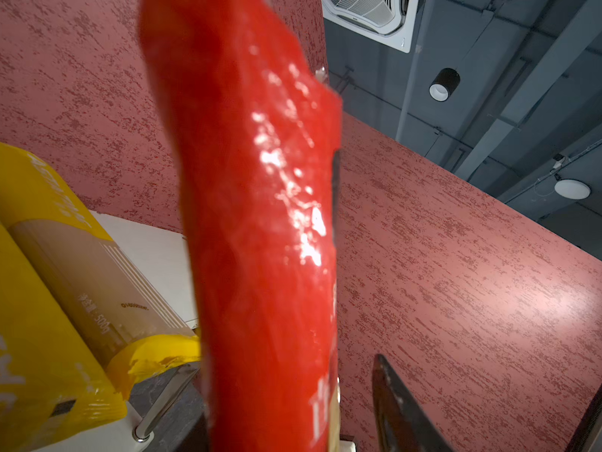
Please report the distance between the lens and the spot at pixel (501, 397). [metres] 0.622
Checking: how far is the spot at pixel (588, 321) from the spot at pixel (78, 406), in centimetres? 98.1
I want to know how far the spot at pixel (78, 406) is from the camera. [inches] 4.9
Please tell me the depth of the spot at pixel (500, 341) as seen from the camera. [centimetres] 64.7
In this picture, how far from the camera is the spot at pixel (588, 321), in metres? 0.614
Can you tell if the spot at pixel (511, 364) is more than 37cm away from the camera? yes
